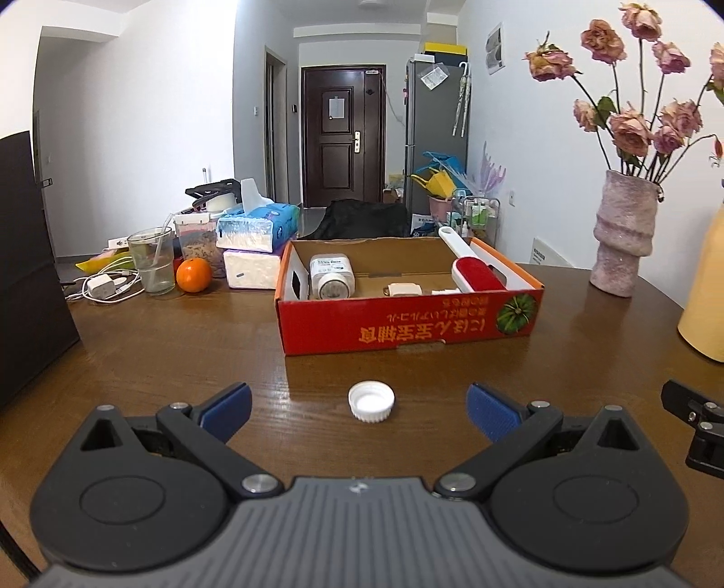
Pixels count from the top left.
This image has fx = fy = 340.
Pushing the white pill bottle to the white bottle cap at column 371, row 400 moves it, in depth from the camera, closer
In camera directions, the red cardboard box at column 407, row 324 must be moved to the white bottle cap at column 371, row 400 by 4 cm to the left, 6 cm down and 8 cm back.
The white handle, when compared with the white pill bottle in the photo, sits on the right.
versus the white handle, the white bottle cap at column 371, row 400 in camera depth: closer
